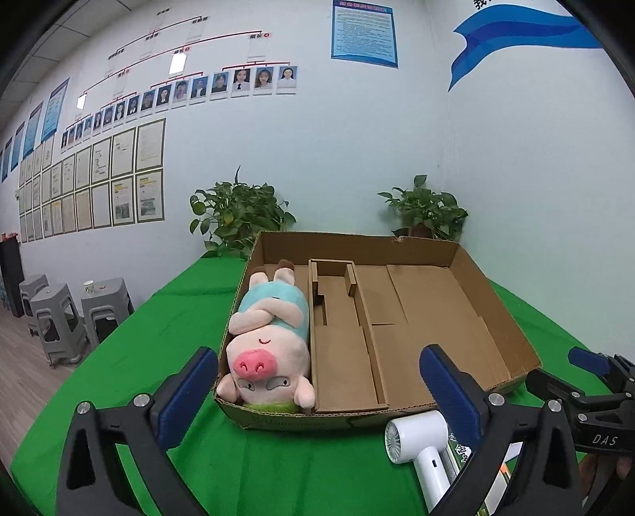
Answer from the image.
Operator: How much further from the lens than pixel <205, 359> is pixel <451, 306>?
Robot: Approx. 354 millimeters
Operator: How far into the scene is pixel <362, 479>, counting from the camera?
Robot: Approx. 195 millimeters
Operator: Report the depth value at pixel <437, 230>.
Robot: Approx. 1060 millimeters
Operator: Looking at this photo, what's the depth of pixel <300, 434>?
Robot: Approx. 256 millimeters
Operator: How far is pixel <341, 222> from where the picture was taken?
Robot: Approx. 1362 millimeters
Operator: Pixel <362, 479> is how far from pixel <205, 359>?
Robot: Approx. 234 millimeters
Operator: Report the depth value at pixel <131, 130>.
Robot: Approx. 1065 millimeters
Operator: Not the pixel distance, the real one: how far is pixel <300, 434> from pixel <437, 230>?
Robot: Approx. 1080 millimeters
